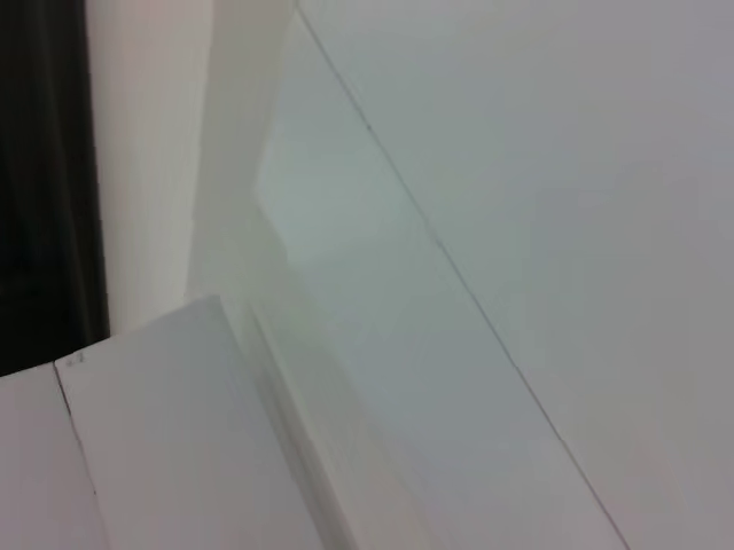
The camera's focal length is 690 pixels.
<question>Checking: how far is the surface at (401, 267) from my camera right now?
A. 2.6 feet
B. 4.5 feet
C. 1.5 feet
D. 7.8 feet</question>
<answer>A</answer>
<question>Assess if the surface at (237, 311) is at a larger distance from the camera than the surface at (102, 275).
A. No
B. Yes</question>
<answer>A</answer>
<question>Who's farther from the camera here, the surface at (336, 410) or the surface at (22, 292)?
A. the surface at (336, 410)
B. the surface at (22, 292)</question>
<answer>B</answer>
